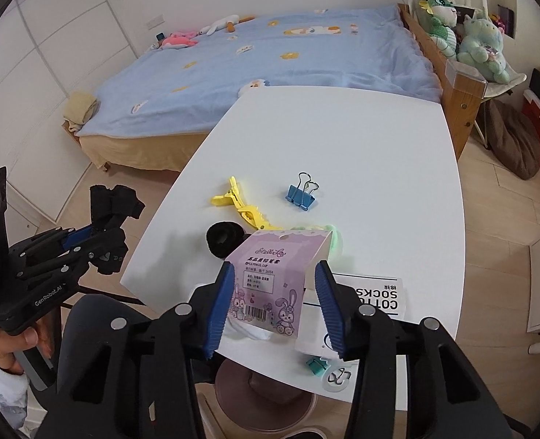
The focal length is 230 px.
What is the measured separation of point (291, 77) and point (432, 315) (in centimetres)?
51.5

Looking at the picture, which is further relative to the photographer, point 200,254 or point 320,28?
point 320,28

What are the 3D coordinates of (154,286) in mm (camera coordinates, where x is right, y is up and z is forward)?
(-123, -72, 211)

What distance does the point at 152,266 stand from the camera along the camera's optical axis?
224 mm

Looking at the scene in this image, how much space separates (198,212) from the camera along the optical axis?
24.4 centimetres

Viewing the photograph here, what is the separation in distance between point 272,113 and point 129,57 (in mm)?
2363

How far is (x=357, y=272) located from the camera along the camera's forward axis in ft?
0.555

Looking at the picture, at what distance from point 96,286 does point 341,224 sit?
1248mm

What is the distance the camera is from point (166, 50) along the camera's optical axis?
3.821 ft

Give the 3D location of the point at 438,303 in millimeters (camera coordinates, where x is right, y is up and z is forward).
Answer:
(136, -69, 135)

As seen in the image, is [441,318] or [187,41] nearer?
[441,318]

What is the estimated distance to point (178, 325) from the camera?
69 millimetres

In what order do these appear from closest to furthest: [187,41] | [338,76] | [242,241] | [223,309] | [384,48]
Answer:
[223,309] → [242,241] → [338,76] → [384,48] → [187,41]

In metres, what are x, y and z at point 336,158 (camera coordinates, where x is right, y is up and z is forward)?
(0.073, 0.067, 0.233)

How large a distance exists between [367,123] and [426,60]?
14.11 inches

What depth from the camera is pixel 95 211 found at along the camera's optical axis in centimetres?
15.3

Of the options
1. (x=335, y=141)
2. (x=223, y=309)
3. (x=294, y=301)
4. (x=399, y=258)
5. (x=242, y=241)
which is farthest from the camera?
(x=335, y=141)

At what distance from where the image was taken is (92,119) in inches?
36.15

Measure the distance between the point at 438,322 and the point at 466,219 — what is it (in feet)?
2.712

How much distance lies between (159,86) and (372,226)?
99.3 centimetres

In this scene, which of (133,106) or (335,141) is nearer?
(335,141)

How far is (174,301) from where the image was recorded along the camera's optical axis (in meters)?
0.197

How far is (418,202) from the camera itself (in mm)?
182
